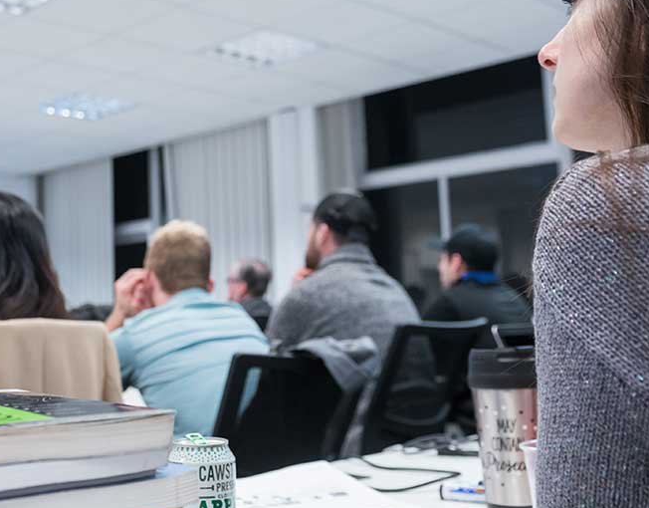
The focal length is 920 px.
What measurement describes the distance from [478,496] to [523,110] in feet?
17.4

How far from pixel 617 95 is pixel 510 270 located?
19.4 feet

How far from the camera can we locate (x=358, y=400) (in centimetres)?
237

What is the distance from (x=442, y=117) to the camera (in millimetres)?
6780

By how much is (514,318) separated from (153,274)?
1.64 m

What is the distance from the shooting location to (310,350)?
2.21 meters

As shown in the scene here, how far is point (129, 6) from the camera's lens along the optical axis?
4436mm

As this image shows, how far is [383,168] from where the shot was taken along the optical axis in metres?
7.08

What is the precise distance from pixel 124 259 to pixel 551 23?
17.0ft

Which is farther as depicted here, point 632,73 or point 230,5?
point 230,5

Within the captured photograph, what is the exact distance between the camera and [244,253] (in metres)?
7.66

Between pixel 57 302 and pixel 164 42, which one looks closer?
pixel 57 302

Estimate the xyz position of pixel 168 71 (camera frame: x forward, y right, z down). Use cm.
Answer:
(569, -98, -115)

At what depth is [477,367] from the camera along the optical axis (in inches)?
52.4

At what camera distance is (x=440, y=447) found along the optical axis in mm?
1886

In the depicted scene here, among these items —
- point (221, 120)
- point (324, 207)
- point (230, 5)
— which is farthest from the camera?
point (221, 120)

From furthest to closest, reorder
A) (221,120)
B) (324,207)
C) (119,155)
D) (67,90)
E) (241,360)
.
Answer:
1. (119,155)
2. (221,120)
3. (67,90)
4. (324,207)
5. (241,360)

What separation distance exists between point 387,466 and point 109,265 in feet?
25.1

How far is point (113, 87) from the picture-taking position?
599 centimetres

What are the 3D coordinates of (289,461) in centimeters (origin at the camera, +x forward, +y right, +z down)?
(226, -9, 50)

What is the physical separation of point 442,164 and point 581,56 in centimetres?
602

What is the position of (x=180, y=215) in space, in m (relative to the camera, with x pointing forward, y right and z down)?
(8.34, -1.32, -0.35)

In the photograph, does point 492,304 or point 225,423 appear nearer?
point 225,423
